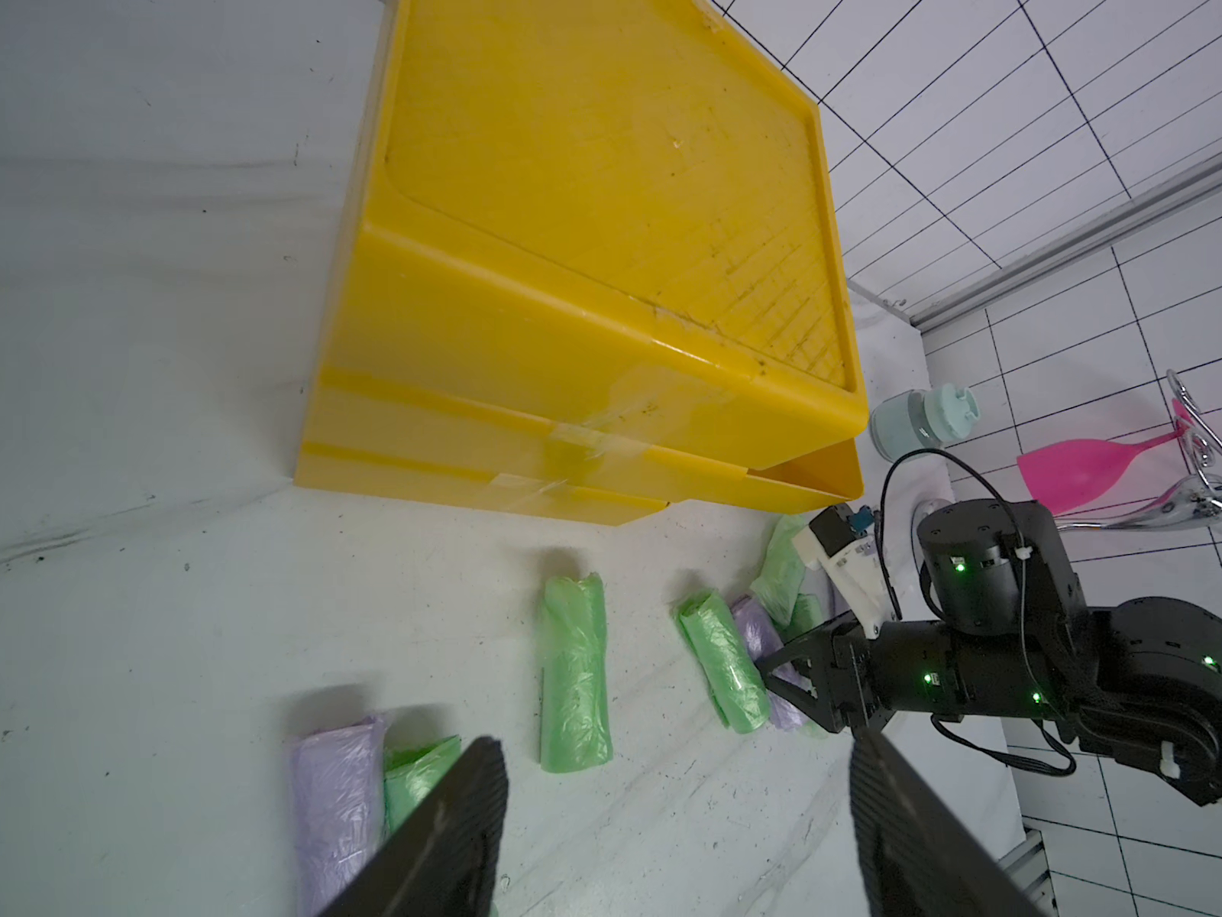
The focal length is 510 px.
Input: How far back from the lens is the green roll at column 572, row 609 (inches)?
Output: The depth is 12.5 inches.
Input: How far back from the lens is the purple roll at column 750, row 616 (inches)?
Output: The depth is 16.7 inches.
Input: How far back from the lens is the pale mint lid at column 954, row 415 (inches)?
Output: The depth is 24.3 inches.
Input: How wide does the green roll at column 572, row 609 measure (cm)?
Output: Probably around 3.8 centimetres.
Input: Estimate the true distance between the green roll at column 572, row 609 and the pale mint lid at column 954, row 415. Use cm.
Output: approx 52.1 centimetres
